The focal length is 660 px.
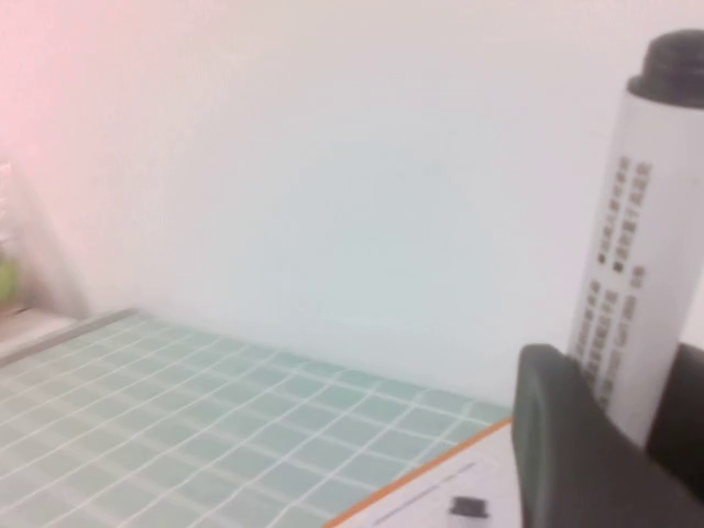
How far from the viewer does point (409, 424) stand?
0.593 metres

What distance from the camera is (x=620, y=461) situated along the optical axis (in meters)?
0.078

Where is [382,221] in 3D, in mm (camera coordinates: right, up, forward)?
(36, 46, 607)

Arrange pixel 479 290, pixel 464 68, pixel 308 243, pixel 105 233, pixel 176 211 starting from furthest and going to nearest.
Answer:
pixel 105 233
pixel 176 211
pixel 308 243
pixel 479 290
pixel 464 68

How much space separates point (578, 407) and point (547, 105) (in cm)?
42.0

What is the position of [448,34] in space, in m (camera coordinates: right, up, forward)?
(0.079, 0.178, 0.501)

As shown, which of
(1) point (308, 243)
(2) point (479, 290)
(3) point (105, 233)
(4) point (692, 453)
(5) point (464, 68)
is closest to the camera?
(4) point (692, 453)

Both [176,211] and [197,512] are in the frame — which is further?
[176,211]

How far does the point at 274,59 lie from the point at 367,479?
38.1cm

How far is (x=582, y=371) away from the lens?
104 millimetres

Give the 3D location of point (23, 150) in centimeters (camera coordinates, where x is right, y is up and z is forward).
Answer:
(-46.9, 17.8, 98.4)

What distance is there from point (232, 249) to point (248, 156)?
0.398ft

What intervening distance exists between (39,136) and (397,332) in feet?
2.023

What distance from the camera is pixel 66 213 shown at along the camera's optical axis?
0.974 metres

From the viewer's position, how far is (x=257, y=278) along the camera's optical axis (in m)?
0.753

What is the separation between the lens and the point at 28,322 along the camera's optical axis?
3.437 feet

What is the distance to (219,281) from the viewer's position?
0.801 metres

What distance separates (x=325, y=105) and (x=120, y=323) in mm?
529

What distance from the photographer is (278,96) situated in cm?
63.2

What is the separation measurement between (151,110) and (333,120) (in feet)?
0.886

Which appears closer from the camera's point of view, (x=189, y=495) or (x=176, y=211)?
(x=189, y=495)

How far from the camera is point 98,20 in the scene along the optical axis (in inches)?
30.09

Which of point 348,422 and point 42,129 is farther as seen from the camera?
point 42,129
